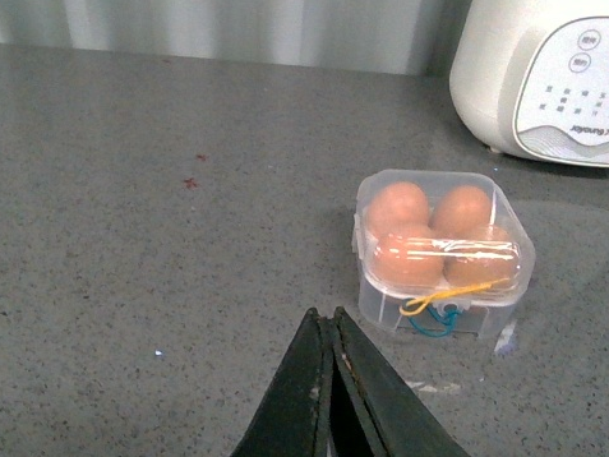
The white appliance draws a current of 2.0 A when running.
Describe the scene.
A dark gripper points at a speckled dark grey surface. On the right is a clear plastic container holding brownish-orange, egg-like objects, with yellow and blue bands or cords at its front. A rounded white appliance is partly visible in the top right corner.

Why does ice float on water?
Ice floats because it is less dense than liquid water.

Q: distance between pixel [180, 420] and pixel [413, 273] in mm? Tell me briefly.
149 millimeters or so.

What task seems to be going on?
Probably reaching for the clear container

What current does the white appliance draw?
2.0 A

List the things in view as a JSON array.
["clear plastic container", "egg-like objects", "yellow band or cord", "blue band or cord", "white appliance", "speckled dark grey surface", "gripper"]

